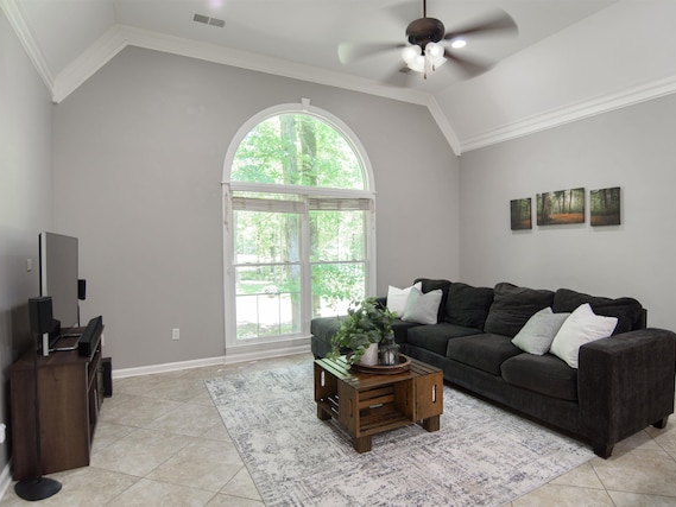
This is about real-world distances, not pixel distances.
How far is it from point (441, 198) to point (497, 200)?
815 millimetres

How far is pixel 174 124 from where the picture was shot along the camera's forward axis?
4351 mm

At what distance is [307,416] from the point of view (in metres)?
3.13

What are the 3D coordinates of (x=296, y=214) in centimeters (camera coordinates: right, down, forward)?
(-51, -49, 500)

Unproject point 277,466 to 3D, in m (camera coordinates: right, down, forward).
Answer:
(-0.37, 1.29, 2.45)

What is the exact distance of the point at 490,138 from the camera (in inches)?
223

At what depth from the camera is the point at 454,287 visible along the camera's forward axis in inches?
171

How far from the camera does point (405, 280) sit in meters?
5.75

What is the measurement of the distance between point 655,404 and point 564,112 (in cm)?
342

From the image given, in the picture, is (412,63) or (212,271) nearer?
(412,63)

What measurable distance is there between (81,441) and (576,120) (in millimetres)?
5511

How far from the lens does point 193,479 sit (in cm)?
234

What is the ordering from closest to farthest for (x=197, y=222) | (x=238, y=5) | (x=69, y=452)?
(x=69, y=452)
(x=238, y=5)
(x=197, y=222)

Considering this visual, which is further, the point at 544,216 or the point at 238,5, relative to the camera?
the point at 544,216

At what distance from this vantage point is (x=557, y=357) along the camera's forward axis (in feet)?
9.25

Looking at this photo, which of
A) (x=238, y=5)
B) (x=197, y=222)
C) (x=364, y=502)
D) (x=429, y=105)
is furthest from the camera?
(x=429, y=105)

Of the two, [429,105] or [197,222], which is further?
[429,105]

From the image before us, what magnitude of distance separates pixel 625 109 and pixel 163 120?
486 centimetres

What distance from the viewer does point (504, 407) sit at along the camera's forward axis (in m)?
3.17

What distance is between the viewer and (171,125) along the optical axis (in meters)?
4.34

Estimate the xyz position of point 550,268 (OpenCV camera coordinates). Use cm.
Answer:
(264, 19, 490)

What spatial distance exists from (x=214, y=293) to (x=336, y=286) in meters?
1.59

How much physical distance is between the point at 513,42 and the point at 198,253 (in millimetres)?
4099
